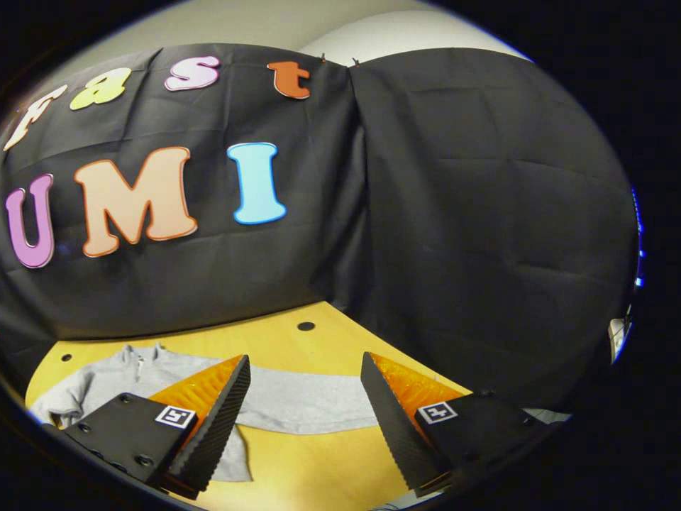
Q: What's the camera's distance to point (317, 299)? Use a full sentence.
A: From the viewpoint of this photo, point (317, 299) is 80.4 centimeters away.
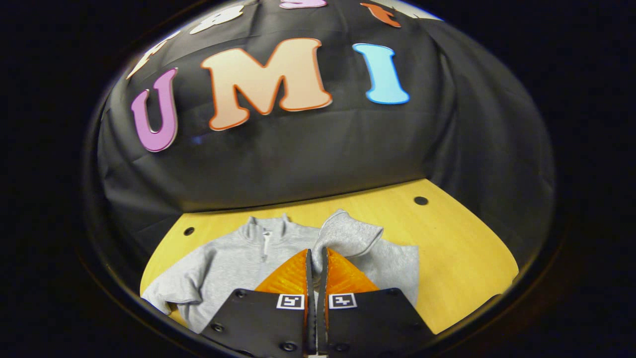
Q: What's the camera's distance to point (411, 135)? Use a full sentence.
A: From the viewpoint of this photo, point (411, 135) is 47.8 centimeters away.
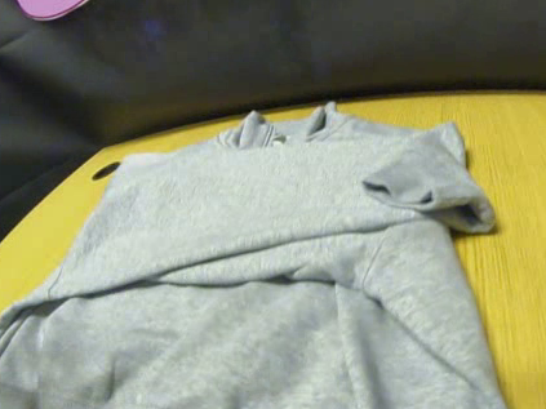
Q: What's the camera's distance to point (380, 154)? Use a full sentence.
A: From the viewpoint of this photo, point (380, 154) is 36.1 centimeters away.
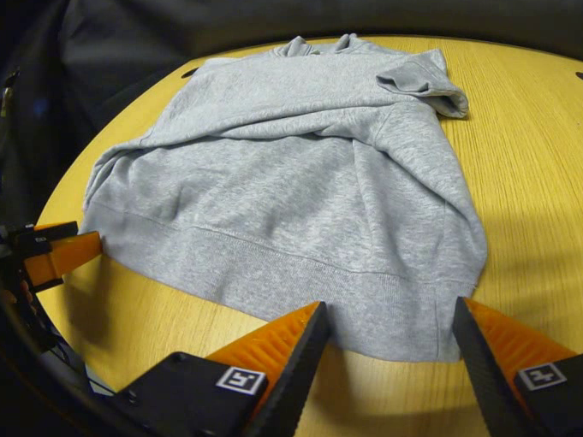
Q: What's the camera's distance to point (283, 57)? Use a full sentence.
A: From the viewpoint of this photo, point (283, 57) is 35.3 centimeters away.
